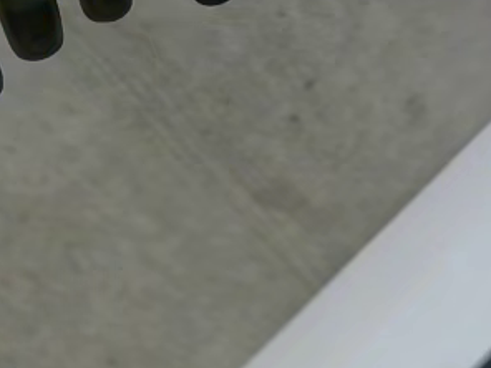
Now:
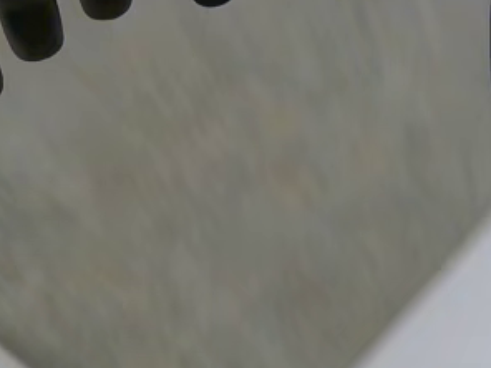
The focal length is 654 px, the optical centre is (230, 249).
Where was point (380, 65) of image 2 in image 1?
[86, 297]
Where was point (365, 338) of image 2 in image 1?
out of view
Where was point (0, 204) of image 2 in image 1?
out of view
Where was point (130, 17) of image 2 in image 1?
out of view
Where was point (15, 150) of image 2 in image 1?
out of view
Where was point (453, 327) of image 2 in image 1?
out of view
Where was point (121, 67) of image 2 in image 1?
out of view
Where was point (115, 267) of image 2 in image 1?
out of view
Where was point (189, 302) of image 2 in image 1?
out of view
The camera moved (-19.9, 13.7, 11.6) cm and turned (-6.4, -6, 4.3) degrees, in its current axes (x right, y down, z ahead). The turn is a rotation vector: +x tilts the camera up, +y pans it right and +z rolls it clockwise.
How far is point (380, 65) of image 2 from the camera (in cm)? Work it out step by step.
Same point in image 1: (86, 297)
Lens distortion: small
Corrected for the turn = (86, 297) rotated by (6.4, 6, -4.3) degrees = (158, 232)
Parallax in x = 158 − 380 = -222 px
Pixels from centre = 158 − 230 = -72 px
Depth = (focal length × move right − pixels from centre × move ahead) ÷ parallax = (654 × (-19.9) − (-72) × 11.6) ÷ (-222) = (-13014.6 − (-835.2)) ÷ (-222) = -12179.4 ÷ (-222) = 54.9 cm
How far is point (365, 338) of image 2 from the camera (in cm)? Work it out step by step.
Same point in image 1: out of view, so can't triangulate
Depth by eye ≈ 57.1 cm
